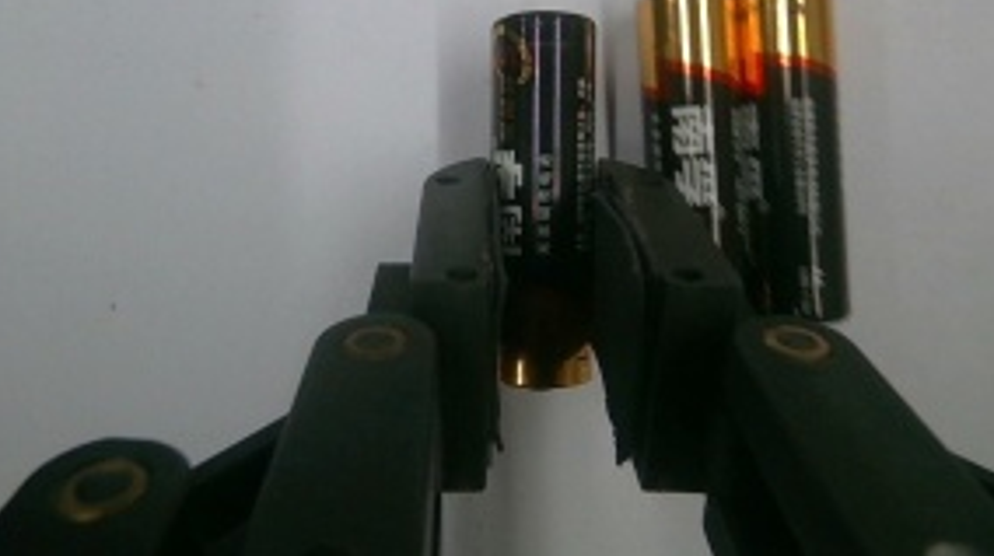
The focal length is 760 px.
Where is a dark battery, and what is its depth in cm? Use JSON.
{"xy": [789, 1], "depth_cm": 10.7}
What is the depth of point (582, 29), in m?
0.096
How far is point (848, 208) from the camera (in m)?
0.120
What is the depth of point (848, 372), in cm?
6.8
